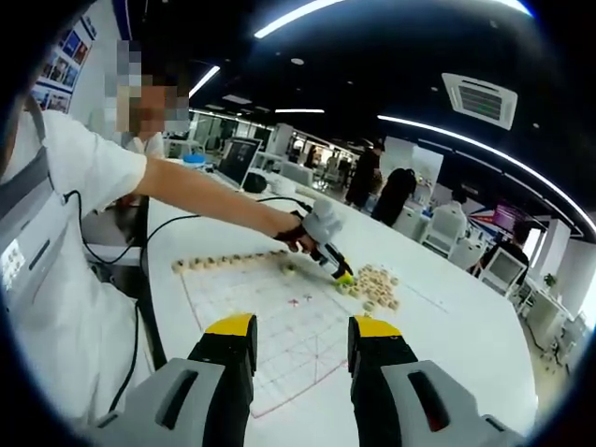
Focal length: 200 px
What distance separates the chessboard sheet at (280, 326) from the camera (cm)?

Approx. 27.2 cm

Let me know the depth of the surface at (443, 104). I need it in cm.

Approx. 206.7 cm

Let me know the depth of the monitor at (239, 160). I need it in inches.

Approx. 35.9 in

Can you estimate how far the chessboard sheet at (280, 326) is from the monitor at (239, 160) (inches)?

Approx. 32.9 in

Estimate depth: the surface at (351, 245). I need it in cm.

Approx. 67.1 cm

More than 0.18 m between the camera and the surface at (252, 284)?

Yes

